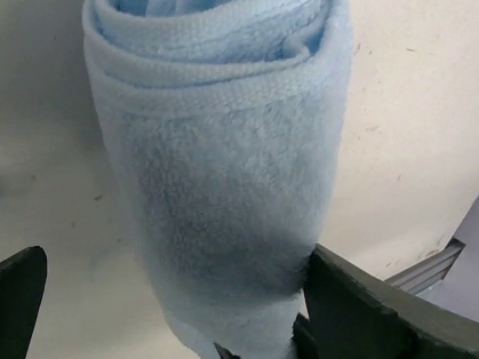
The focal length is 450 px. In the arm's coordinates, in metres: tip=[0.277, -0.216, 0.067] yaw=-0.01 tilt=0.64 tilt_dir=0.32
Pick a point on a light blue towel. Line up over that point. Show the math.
Light blue towel: pixel (214, 127)
Going straight down, the gripper lands at: (173, 249)
Gap right in the picture ≈ 0.003 m
Gap up in the picture ≈ 0.053 m
Picture right, in the arm's axes = (cos(yaw), sin(yaw)) = (cos(-0.01), sin(-0.01)) = (1.000, -0.010)
Picture up, in the arm's axes = (-sin(yaw), cos(yaw)) = (0.010, 1.000)
Move = gap right × picture right + gap up × picture up = 0.003 × (1.000, -0.010) + 0.053 × (0.010, 1.000) = (0.004, 0.053) m
Target = tip + move = (0.277, -0.216) + (0.004, 0.053) = (0.281, -0.163) m
Distance to move = √(0.004² + 0.053²) = 0.053 m
Lined up already (within 0.02 m)? 0.053 ≥ 0.02, so no
